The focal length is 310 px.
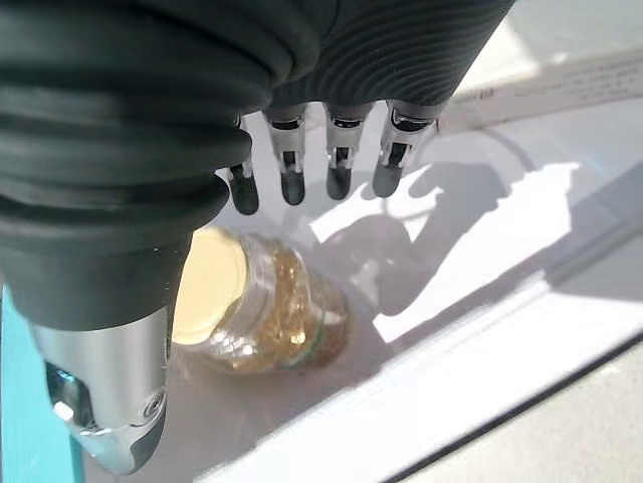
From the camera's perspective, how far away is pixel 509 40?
17.8cm

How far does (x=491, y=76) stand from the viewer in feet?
0.591

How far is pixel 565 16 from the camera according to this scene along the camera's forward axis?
16.9 cm

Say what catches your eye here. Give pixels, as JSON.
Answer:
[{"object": "bottle", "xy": [255, 312]}]

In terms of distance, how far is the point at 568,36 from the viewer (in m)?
0.167

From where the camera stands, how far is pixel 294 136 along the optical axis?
0.146 meters

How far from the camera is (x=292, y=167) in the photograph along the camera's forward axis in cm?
16.1

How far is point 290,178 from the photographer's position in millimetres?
166

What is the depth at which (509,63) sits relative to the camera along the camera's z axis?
177 millimetres
